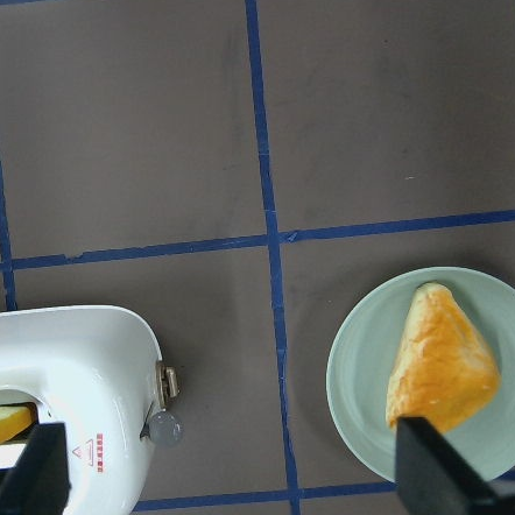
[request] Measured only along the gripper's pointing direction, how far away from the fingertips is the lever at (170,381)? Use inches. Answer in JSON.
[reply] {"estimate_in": 11.3}
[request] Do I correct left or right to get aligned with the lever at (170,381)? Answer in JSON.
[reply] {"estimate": "left"}
